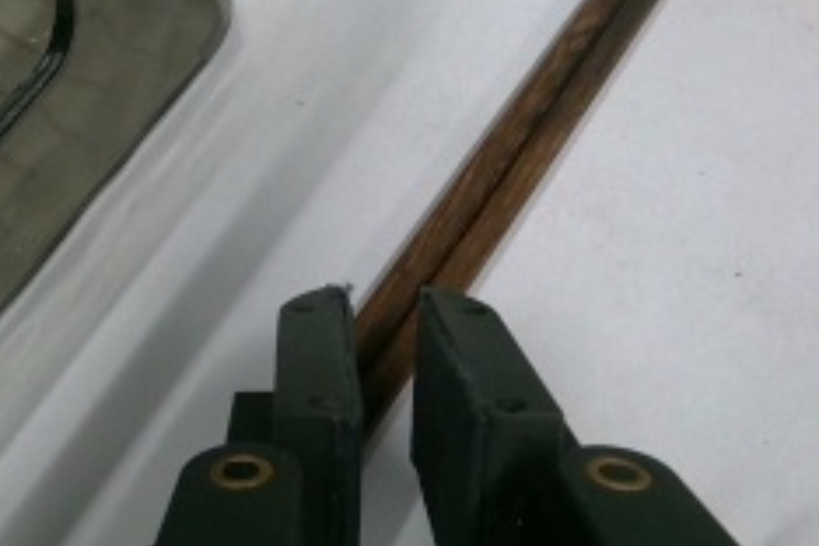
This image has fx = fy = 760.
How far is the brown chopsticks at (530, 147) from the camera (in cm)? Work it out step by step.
Real size: about 1.2 cm
Opposite edges: (494, 124), (552, 162)
Apparent size = sqrt((552 - 494)^2 + (162 - 124)^2) = 69 px
Depth = focal length * real size / apparent size = 760 * 1.2 / 69 = 13.2 cm
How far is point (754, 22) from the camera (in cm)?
13.7
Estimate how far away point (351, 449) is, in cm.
7.5
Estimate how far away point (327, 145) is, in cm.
13.4
